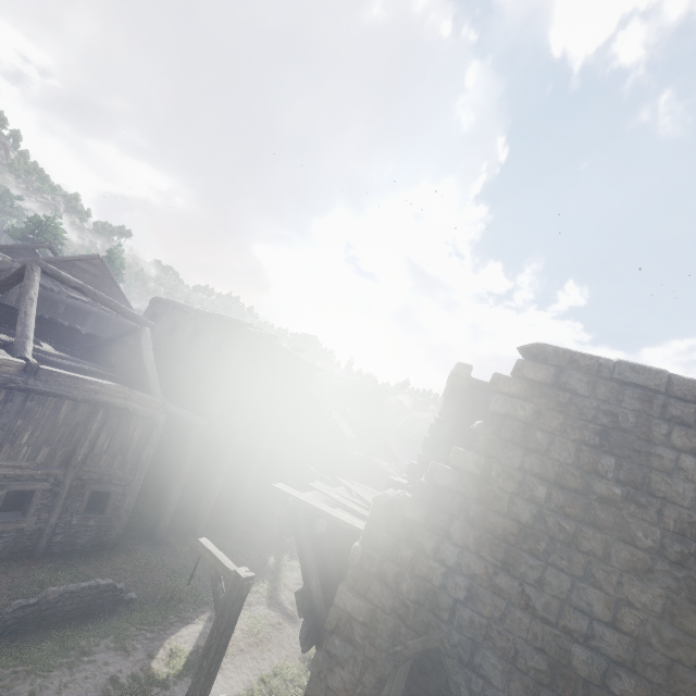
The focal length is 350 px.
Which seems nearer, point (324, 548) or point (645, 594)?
point (645, 594)

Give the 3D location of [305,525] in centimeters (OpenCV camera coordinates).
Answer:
(-99, 408, 799)

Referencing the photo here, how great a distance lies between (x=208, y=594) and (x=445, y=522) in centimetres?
1088

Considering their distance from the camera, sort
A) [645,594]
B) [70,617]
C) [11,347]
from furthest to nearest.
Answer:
1. [11,347]
2. [70,617]
3. [645,594]

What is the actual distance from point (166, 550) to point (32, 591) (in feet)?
18.1

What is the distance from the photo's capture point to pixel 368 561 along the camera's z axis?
682 centimetres

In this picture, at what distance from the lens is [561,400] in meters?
6.39

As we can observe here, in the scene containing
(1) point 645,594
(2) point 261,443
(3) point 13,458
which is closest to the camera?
(1) point 645,594

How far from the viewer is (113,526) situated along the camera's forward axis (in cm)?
1355

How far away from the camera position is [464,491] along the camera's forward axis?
655cm

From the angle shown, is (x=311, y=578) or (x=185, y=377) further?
(x=185, y=377)

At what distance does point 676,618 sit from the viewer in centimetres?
507

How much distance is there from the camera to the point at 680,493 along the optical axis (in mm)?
5438

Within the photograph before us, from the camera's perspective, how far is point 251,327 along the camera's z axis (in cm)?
1811

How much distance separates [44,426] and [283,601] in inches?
454

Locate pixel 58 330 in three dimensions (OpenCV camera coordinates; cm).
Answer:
(-1413, -87, 1697)

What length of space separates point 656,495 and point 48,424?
15.6 m

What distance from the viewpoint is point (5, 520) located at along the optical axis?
10719 millimetres

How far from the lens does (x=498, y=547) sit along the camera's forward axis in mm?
6102

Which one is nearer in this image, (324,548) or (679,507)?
(679,507)

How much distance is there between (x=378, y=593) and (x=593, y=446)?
186 inches

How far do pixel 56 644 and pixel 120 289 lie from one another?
26.5 meters

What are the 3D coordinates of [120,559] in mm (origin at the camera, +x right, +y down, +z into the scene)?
(-8705, 8082, 13297)
